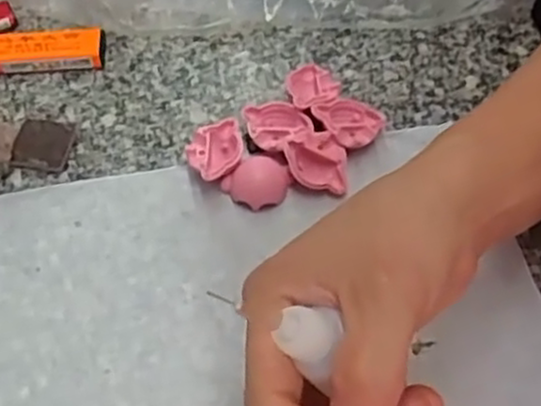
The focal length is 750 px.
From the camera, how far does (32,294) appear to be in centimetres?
35.6

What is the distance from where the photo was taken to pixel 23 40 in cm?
42.0

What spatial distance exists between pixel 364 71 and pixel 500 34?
8.4 cm

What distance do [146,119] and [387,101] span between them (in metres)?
0.133

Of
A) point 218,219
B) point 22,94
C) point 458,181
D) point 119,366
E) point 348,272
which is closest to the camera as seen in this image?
point 348,272

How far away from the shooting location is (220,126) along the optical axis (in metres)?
0.387

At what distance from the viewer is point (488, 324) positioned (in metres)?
0.345

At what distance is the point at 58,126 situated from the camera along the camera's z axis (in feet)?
1.304

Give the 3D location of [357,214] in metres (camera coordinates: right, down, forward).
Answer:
(0.030, 0.004, 0.262)

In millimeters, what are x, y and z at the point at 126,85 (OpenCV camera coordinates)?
(-81, -66, 418)

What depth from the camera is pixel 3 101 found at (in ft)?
1.357

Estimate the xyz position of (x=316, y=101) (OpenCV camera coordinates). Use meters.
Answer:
(0.024, -0.053, 0.387)

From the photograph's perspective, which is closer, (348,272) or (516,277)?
(348,272)

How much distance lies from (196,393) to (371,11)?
242mm

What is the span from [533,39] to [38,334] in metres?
0.312

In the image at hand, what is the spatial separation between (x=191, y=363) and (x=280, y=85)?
163mm

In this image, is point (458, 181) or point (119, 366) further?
point (119, 366)

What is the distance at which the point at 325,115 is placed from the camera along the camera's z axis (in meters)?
0.387

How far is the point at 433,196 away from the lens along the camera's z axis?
26.0 centimetres

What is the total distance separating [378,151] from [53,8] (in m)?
0.208

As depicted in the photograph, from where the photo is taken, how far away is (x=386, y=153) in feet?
1.296

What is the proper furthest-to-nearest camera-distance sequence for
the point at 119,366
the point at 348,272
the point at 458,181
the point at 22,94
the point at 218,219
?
1. the point at 22,94
2. the point at 218,219
3. the point at 119,366
4. the point at 458,181
5. the point at 348,272

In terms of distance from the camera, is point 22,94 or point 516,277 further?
point 22,94
